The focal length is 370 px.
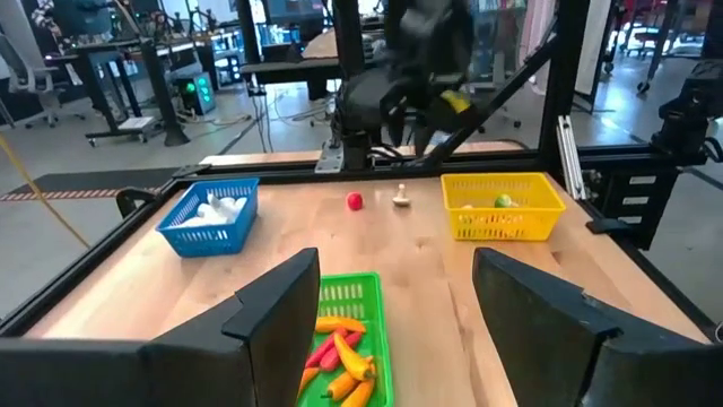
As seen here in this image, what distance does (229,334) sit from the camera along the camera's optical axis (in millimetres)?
61

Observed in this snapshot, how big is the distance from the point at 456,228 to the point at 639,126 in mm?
3261

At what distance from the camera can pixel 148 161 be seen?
3.323 m

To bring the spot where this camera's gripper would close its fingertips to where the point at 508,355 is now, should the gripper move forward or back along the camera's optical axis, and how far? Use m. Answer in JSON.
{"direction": "back", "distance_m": 0.022}

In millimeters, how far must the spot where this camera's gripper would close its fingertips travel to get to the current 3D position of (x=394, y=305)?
320

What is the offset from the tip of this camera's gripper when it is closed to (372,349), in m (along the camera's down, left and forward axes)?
(0.121, 0.003, 0.248)

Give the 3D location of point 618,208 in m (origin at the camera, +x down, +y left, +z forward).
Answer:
(0.003, -0.489, 0.699)

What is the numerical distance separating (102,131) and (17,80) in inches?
39.69

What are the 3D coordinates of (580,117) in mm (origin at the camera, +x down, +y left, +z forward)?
(-799, -1909, 3216)

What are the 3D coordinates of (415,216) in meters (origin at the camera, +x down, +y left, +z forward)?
(0.015, -0.080, 0.578)

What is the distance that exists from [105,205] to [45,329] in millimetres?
2678

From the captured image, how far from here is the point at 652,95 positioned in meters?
3.557

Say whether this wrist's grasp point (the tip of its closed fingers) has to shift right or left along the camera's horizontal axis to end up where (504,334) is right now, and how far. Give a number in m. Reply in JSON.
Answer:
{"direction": "right", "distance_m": 0.024}

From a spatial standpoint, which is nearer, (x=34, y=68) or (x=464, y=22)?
(x=464, y=22)

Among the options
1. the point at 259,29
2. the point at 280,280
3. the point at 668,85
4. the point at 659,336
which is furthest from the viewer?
the point at 668,85

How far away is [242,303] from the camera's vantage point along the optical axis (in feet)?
0.237

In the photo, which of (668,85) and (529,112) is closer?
(529,112)

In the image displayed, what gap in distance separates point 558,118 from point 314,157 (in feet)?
1.575

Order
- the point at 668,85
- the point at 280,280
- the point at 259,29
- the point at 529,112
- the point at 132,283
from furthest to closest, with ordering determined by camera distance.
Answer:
the point at 668,85
the point at 529,112
the point at 259,29
the point at 132,283
the point at 280,280

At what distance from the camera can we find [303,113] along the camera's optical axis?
419.1 centimetres

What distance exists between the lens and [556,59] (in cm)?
59.7

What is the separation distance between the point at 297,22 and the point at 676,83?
441.8 cm

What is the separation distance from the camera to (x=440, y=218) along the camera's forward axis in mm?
569

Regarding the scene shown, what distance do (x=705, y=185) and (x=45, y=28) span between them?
228.63 inches

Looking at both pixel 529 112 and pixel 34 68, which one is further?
pixel 34 68

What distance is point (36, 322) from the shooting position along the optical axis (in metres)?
0.429

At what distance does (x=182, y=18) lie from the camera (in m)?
4.357
